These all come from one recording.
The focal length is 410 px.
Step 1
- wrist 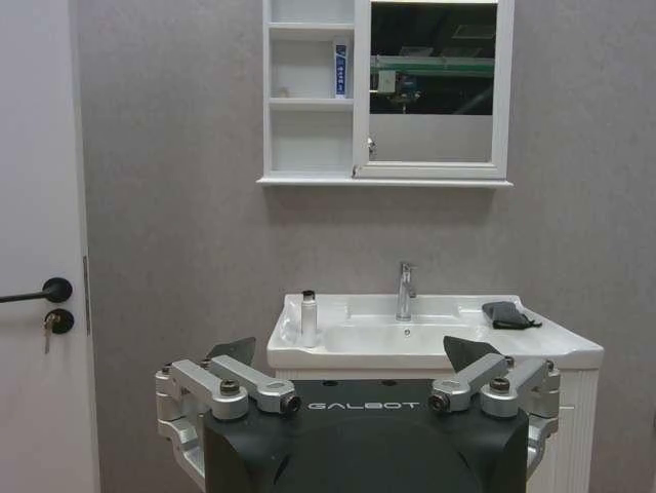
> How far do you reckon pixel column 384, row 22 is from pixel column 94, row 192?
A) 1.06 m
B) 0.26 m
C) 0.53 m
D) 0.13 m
A
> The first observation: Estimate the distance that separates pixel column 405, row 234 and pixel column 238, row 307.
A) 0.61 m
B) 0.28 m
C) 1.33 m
A
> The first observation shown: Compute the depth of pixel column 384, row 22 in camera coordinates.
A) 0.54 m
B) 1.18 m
B
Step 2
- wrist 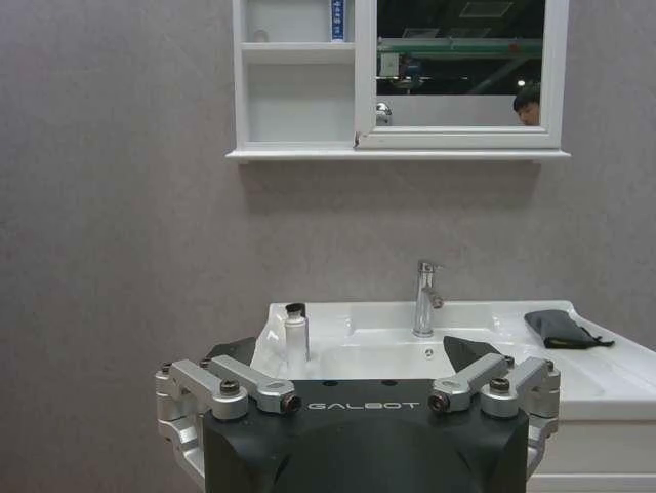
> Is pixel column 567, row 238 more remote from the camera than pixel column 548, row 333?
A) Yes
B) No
A
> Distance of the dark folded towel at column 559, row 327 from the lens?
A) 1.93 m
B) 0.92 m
B
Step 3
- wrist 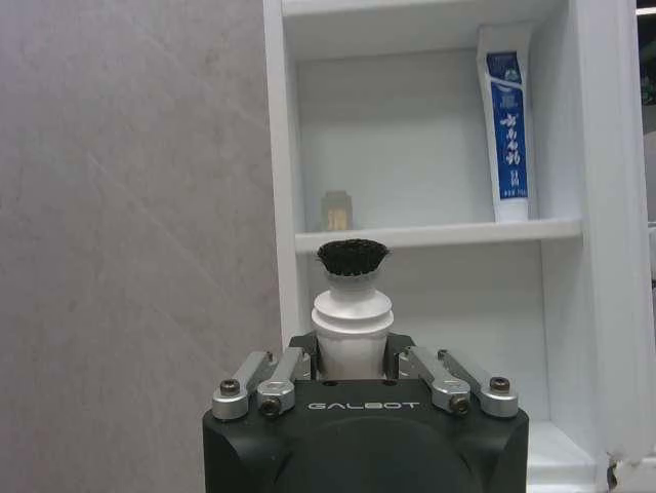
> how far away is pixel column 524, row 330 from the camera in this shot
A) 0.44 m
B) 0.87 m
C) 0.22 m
A
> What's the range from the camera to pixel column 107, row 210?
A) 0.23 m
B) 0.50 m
B
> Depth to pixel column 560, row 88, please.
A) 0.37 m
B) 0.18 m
A
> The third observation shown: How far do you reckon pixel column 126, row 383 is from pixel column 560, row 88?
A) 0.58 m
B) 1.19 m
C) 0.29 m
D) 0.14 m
A
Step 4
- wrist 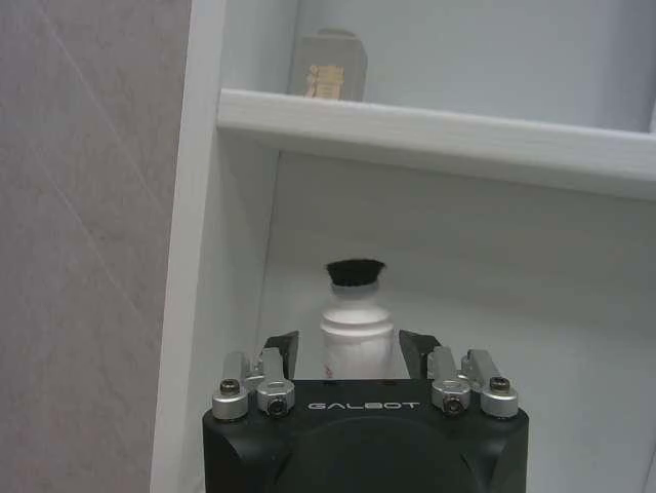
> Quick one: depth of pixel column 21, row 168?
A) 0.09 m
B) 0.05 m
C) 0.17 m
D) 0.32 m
D
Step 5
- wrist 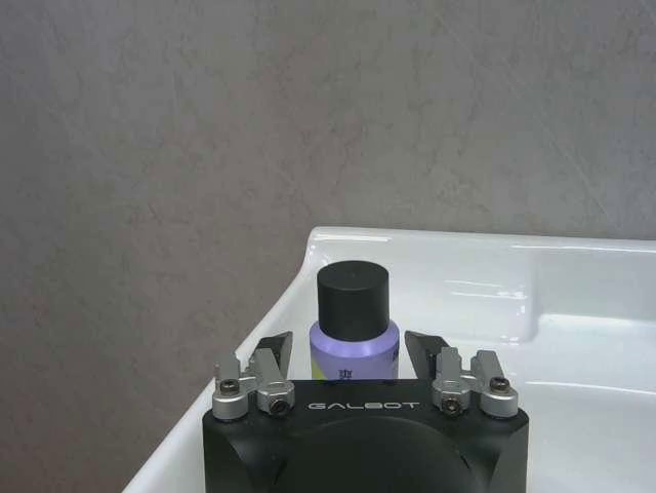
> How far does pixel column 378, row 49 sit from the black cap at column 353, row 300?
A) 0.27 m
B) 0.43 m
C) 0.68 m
A
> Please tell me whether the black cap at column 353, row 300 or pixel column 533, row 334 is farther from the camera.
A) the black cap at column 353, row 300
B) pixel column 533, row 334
B
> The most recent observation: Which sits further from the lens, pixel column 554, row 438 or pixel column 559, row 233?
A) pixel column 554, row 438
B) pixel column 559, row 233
B
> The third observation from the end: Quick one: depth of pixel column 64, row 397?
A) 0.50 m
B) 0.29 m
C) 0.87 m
A
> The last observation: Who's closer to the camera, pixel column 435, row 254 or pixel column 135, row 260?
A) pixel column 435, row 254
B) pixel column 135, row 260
A
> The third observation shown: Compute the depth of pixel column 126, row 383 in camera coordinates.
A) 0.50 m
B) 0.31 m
A
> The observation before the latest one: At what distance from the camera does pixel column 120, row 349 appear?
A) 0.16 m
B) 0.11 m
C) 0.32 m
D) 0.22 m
C
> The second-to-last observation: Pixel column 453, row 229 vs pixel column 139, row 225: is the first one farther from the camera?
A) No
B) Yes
A
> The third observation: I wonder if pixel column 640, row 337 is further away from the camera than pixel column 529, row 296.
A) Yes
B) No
B
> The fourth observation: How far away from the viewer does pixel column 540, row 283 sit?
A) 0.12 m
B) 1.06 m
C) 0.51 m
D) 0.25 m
D
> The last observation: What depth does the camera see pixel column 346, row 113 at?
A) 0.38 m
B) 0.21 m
A
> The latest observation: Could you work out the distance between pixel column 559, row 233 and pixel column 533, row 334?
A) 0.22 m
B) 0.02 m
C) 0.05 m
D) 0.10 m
D
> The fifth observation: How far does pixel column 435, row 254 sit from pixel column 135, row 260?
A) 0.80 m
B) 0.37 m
B
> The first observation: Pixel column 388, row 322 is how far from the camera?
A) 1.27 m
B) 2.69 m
A
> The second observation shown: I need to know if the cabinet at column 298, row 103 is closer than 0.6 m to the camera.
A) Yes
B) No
B
